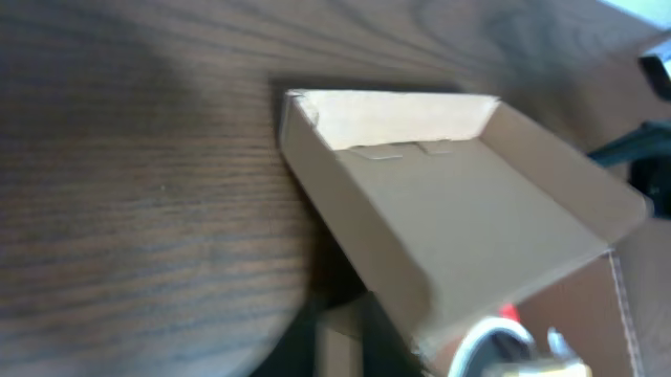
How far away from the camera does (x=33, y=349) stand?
146mm

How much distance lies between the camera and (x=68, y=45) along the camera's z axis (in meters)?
0.17

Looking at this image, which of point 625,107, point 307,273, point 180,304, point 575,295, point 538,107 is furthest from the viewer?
point 625,107

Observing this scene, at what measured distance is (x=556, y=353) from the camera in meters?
0.21

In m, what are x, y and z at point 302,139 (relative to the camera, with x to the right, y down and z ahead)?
(-0.020, -0.028, 0.193)

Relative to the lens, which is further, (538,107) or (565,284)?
(538,107)

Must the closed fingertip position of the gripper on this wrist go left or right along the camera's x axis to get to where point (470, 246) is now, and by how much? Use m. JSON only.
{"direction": "right", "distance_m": 0.076}

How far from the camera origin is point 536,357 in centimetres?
20.7

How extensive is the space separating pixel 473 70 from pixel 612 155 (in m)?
0.15

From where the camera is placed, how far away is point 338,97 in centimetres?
20.7

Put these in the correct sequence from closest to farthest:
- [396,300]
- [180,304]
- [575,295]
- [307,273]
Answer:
1. [396,300]
2. [180,304]
3. [307,273]
4. [575,295]

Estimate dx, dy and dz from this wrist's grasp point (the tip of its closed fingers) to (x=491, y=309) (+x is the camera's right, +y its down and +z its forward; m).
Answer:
(0.075, 0.025, 0.068)

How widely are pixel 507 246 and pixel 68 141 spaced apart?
9.51 inches

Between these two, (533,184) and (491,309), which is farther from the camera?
(533,184)

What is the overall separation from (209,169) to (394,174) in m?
0.12

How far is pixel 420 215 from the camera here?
0.20 m

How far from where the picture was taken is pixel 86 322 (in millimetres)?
156

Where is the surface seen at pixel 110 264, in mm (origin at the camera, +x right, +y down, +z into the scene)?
(-111, 37, 164)

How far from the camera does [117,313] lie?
0.16 m

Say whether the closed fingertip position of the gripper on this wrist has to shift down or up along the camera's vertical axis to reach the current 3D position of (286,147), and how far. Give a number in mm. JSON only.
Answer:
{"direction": "up", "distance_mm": 59}

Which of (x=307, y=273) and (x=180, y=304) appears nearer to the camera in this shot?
(x=180, y=304)

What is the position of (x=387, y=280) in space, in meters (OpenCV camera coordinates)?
(0.022, 0.041, 0.151)

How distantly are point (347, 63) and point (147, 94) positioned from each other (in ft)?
0.47

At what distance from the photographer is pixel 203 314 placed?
18.4 cm

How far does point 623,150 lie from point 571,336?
0.15 metres

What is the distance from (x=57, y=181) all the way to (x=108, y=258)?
4.2 centimetres

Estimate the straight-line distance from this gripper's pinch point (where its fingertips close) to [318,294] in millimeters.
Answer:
132
